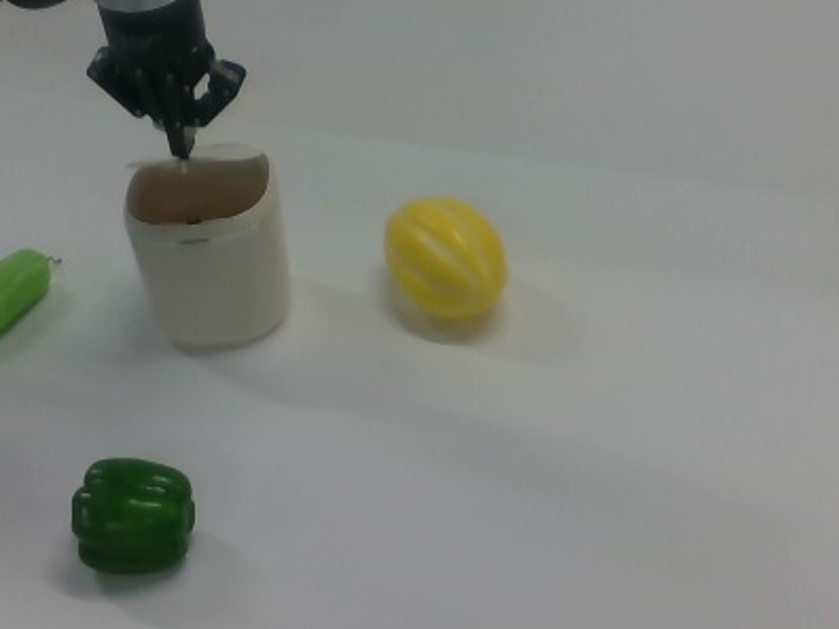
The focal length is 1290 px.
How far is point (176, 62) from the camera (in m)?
0.97
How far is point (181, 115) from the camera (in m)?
1.01
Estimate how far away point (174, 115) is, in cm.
101.7
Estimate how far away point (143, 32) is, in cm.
92.3
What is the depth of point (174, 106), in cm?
100.3
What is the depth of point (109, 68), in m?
1.01
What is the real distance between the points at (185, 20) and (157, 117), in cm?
11.8
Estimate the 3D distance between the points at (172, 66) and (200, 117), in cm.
5.5
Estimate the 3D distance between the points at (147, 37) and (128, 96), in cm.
10.2
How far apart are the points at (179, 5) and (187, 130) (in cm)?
14.4
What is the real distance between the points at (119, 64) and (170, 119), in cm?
6.6
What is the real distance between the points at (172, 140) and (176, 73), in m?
0.09
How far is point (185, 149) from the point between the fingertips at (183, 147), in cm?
1.5
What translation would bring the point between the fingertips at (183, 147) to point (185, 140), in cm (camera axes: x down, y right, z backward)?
-0.5, 0.3, 1.8
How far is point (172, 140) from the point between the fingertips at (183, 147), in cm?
2.2
